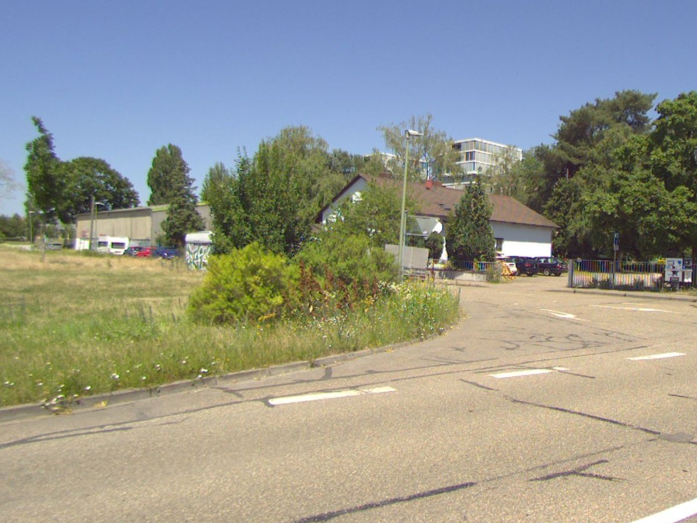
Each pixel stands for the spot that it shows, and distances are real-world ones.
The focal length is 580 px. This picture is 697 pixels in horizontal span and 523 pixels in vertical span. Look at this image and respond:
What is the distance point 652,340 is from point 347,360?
250 inches

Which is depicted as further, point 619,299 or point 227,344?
point 619,299

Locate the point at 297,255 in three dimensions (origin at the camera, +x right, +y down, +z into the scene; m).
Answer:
(-1.12, -0.14, 13.60)

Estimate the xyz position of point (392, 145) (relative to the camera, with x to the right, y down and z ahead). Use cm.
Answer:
(617, -1535, 7964)

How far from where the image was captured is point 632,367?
7.94 meters

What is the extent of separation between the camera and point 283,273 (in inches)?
444

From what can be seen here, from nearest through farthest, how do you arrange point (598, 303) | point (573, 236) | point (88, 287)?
1. point (88, 287)
2. point (598, 303)
3. point (573, 236)

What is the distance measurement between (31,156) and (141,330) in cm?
2388

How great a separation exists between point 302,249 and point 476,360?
6.05 m

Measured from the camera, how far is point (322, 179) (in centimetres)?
7892

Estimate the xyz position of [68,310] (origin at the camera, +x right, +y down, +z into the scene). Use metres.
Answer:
(-5.05, 0.86, 11.45)

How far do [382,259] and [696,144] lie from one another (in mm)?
19030

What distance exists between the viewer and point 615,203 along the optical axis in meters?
27.0

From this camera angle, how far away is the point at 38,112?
2940cm

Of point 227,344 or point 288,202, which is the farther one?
point 288,202

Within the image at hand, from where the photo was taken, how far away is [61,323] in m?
9.65

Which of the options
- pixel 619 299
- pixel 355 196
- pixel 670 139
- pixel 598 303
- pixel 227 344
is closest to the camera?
pixel 227 344

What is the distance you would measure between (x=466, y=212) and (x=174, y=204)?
46.2 m

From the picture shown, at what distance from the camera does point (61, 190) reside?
29851 mm

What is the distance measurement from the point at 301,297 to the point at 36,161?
72.8ft

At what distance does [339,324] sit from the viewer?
9556 mm

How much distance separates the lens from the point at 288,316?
1092cm

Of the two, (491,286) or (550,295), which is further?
(491,286)
